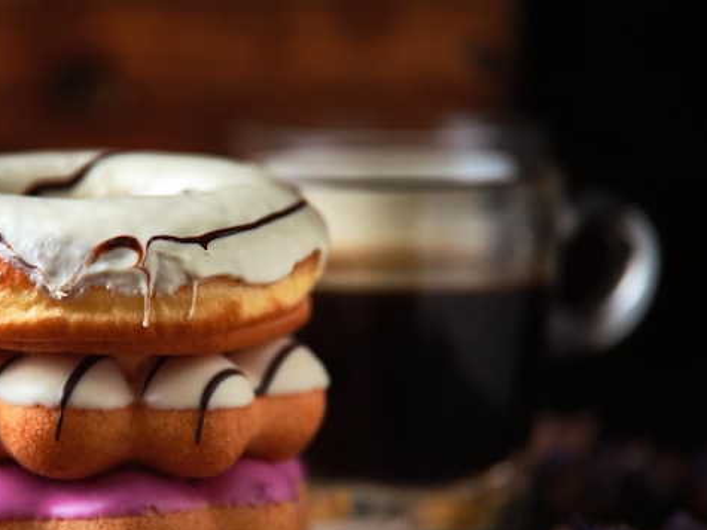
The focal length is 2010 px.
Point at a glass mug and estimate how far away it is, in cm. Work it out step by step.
Location: (445, 292)
Endpoints: (442, 128), (445, 480)
Apparent size = sqrt((445 - 442)**2 + (480 - 128)**2) = 352 px
Physical size ~ 8.9 cm
Depth = focal length * physical size / apparent size = 2010 * 8.9 / 352 = 50.8 cm
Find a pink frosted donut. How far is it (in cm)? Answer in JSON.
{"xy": [85, 527], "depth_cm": 39.3}
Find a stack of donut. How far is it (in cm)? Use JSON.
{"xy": [96, 374], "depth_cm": 39.2}
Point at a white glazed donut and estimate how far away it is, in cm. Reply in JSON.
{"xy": [97, 253], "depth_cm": 37.9}
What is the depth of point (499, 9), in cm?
68.4
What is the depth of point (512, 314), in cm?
51.0
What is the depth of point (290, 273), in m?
0.40
